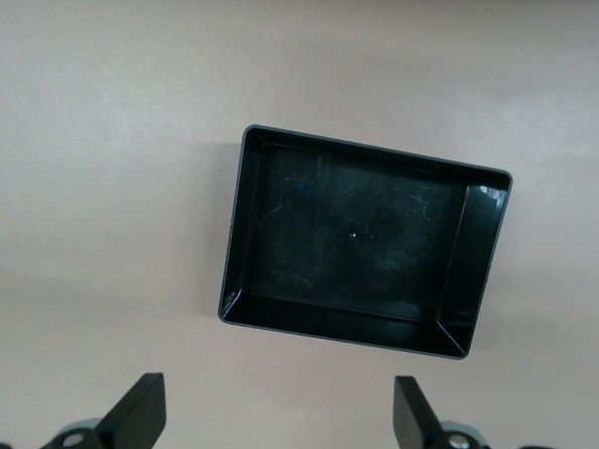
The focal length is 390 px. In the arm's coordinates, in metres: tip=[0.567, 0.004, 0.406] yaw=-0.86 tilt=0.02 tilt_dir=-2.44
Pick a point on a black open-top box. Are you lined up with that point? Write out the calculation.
Black open-top box: at (477, 262)
Spot straight below the gripper: (299, 246)
Offset right in the image ~ 0.232 m
Offset up in the image ~ -0.015 m
Image right, in the arm's axes = (cos(yaw), sin(yaw)) = (cos(-0.86), sin(-0.86)) = (0.652, -0.758)
Image up, in the arm's axes = (-sin(yaw), cos(yaw)) = (0.758, 0.652)
Move = offset right * image right + offset up * image up = 0.232 * (0.652, -0.758) + (-0.015) * (0.758, 0.652) = (0.140, -0.186) m
Target = tip + move = (0.567, 0.004) + (0.140, -0.186) = (0.707, -0.182) m
Length of the move = sqrt(0.140**2 + (-0.186)**2) = 0.233 m
Lined up (within 0.02 m)? 0.233 >= 0.02, so no
